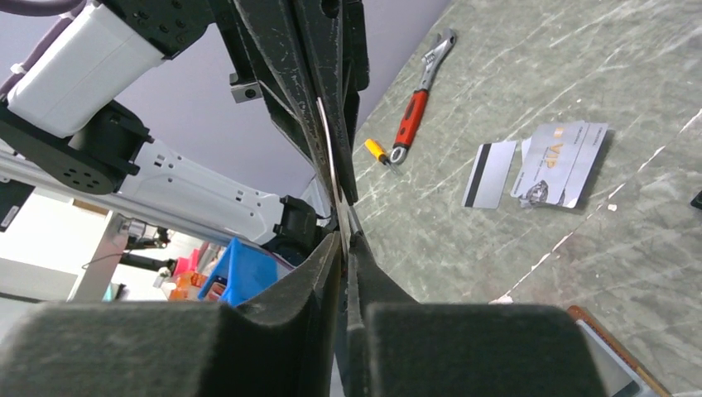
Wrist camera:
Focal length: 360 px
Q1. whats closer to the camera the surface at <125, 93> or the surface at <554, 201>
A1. surface at <554, 201>

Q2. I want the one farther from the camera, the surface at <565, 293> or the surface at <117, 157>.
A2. surface at <117, 157>

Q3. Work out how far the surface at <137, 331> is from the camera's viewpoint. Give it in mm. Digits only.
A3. 32

